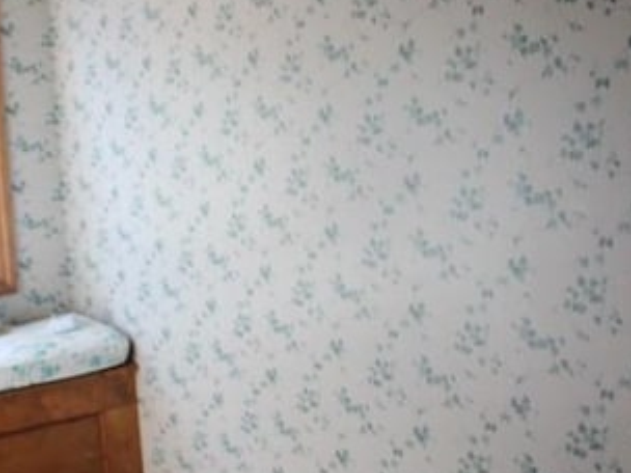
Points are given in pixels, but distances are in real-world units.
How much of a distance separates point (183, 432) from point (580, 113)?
5.64ft

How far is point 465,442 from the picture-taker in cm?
201

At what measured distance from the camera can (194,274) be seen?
2855mm

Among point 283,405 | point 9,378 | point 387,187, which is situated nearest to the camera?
point 387,187

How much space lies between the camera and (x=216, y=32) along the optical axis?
2617mm

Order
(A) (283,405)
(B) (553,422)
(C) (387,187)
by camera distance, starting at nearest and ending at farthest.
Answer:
(B) (553,422), (C) (387,187), (A) (283,405)

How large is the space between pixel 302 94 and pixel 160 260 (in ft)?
2.82

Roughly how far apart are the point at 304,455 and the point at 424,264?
0.68 metres

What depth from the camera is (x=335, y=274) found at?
7.61 ft

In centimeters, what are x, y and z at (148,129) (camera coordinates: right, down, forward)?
(-45, -29, 297)

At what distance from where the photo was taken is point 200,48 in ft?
8.84

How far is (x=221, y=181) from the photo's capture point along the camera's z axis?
8.80ft

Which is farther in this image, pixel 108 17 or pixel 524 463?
pixel 108 17

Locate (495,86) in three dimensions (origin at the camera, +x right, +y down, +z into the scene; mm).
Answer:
(306, -256, 1832)

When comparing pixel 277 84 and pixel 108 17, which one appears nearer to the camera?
pixel 277 84

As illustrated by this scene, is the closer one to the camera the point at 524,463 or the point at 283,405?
the point at 524,463

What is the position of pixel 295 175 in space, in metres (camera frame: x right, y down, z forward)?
(-0.04, -0.14, 2.40)

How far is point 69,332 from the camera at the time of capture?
3.27 metres

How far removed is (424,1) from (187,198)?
107cm

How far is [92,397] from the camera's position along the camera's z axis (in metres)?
3.18

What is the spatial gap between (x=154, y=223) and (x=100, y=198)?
0.37 m

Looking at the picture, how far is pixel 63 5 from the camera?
3.36m

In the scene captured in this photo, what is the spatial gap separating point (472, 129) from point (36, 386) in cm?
169
